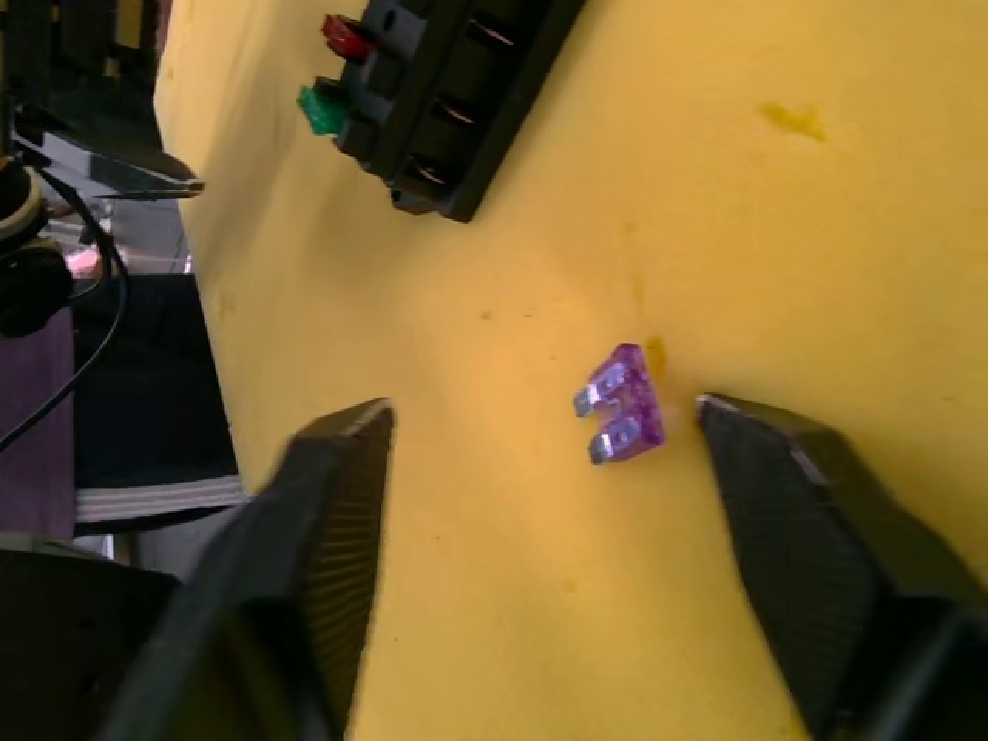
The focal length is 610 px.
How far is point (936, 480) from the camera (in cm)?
7.2
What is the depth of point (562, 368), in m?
0.122
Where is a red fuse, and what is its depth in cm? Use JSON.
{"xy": [345, 39], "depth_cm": 13.2}
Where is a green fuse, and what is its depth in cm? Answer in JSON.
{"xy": [328, 111], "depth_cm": 14.1}
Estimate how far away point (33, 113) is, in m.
0.187
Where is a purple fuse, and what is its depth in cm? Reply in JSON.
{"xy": [619, 389], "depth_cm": 10.7}
